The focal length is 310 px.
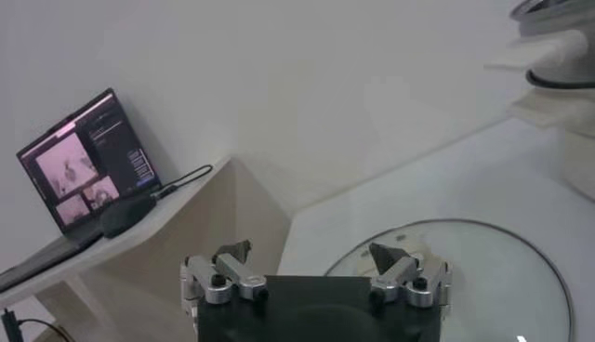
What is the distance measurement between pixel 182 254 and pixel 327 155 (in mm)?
483

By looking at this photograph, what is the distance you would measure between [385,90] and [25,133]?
0.89 metres

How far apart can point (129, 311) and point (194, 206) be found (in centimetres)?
45.5

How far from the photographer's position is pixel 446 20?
0.56 meters

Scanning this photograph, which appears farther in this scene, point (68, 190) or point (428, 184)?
point (68, 190)

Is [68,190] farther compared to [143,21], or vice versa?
[68,190]

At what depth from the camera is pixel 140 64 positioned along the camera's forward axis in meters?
0.68

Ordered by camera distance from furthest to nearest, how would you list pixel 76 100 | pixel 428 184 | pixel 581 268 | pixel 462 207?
pixel 76 100 → pixel 428 184 → pixel 462 207 → pixel 581 268

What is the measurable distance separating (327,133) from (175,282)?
610 millimetres

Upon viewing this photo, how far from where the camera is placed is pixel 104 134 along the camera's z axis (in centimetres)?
71.5

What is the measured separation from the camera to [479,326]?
11.15 inches

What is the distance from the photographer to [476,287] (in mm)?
319

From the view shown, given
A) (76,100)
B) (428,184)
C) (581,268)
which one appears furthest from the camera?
(76,100)

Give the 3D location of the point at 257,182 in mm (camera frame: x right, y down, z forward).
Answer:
(-100, 24, 732)

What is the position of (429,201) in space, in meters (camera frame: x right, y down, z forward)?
(0.213, 0.047, 0.496)

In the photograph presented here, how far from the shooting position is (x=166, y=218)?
437 mm

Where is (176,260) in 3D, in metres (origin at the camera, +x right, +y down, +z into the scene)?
(-0.339, 0.242, 0.839)

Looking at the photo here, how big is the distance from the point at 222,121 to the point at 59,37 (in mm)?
411

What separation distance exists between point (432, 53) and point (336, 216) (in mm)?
365

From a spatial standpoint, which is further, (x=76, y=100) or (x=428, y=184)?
(x=76, y=100)

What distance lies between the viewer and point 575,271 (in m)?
0.28

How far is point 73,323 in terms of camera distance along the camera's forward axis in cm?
70.7

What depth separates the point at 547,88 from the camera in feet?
0.96
